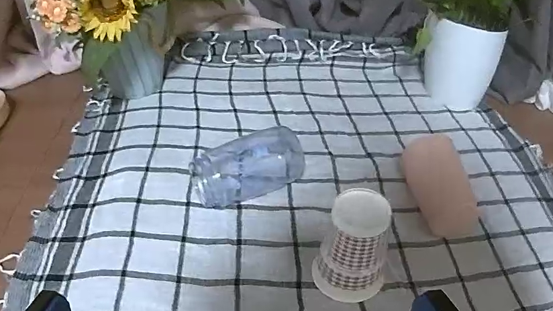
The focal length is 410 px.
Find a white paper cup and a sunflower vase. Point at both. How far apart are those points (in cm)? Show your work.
White paper cup: pixel (351, 246), depth ~ 32.6 cm
Sunflower vase: pixel (131, 60), depth ~ 60.7 cm
Offset in the image plane ~ 35.1 cm
Depth offset = 60.7 - 32.6 = 28.1 cm
Total distance = sqrt(offset in the image plane**2 + depth offset**2) = sqrt(35.1**2 + 28.1**2) = 45.0 cm
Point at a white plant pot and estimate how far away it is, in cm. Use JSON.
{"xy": [463, 60], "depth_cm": 55.0}
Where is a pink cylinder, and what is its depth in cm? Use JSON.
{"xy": [438, 185], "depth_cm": 40.7}
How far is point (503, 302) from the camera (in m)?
0.342
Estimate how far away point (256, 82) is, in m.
0.682
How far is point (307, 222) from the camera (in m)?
0.442
